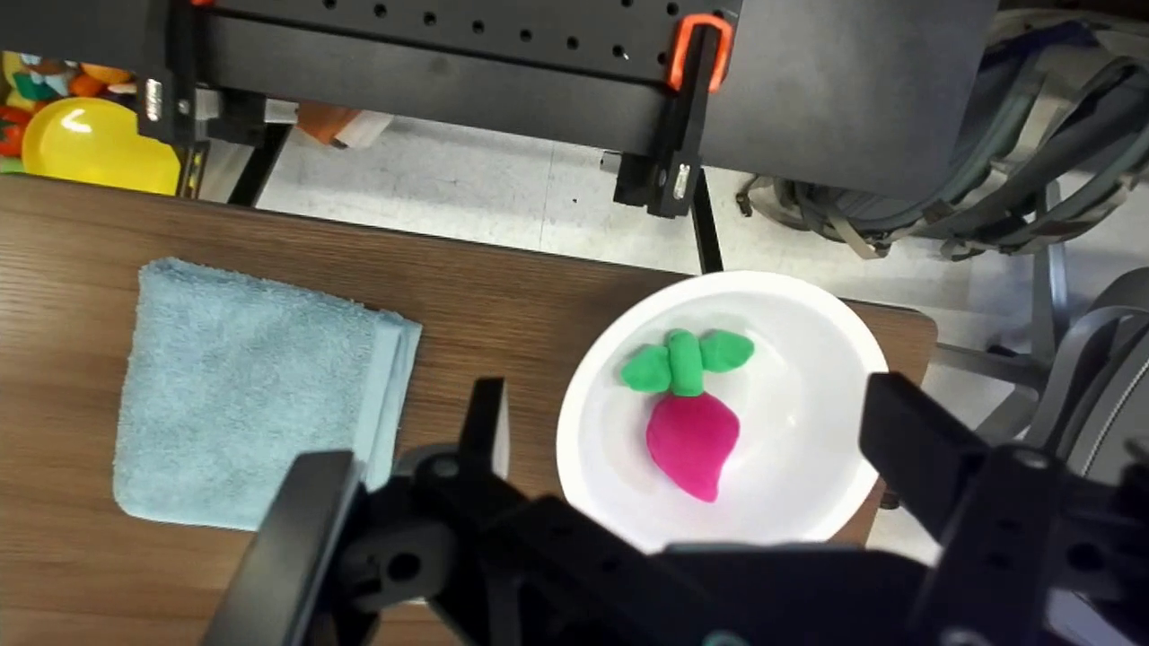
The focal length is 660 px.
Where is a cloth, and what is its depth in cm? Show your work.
Pixel: (269, 366)
Edges: (231, 528), (284, 284)
Size in pixels = sqrt((284 - 231)^2 + (528 - 284)^2) = 250 px
True size ≈ 16.7 cm
Depth = focal length * true size / size in pixels = 660 * 16.7 / 250 = 44.1 cm
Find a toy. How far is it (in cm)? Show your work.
Pixel: (692, 427)
Edges: (667, 474), (692, 334)
Size in pixels = sqrt((692 - 667)^2 + (474 - 334)^2) = 142 px
True size ≈ 9.9 cm
Depth = focal length * true size / size in pixels = 660 * 9.9 / 142 = 46.0 cm
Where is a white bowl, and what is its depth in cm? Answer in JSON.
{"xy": [800, 476], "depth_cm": 48.1}
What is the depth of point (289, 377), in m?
0.41
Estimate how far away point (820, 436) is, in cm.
47.5
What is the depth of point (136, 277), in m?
0.41
